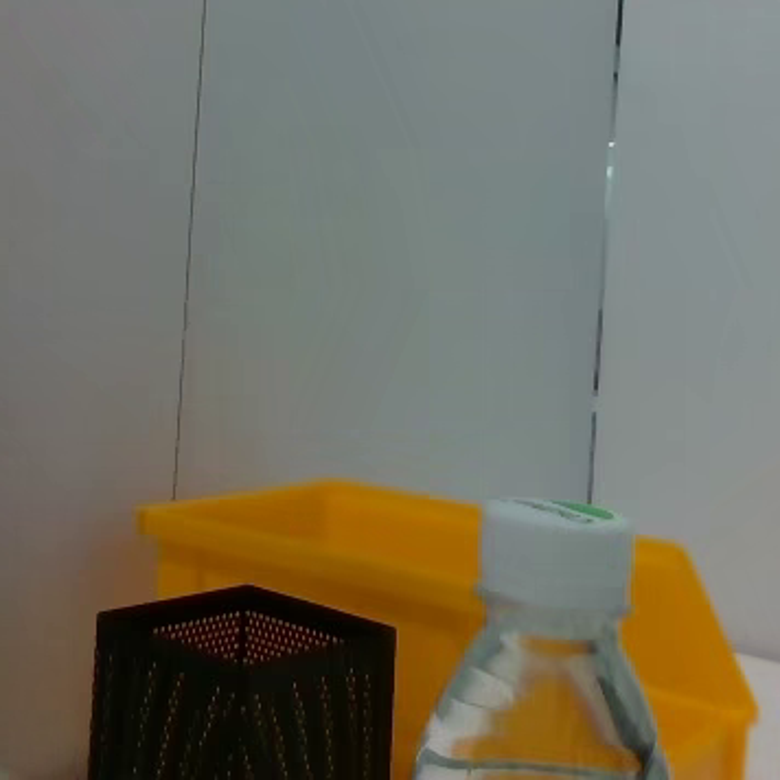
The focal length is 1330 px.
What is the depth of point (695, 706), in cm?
53.9
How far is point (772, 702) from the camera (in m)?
0.761
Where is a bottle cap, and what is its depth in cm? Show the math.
Pixel: (548, 555)
Endpoints: (483, 549), (632, 560)
Size in the image = sqrt((632 - 483)**2 + (560 - 549)**2) = 149 px
Real size ~ 3.0 cm
Distance = focal length * real size / size in the image = 1330 * 3.0 / 149 = 26.8 cm
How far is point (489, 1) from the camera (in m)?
0.811
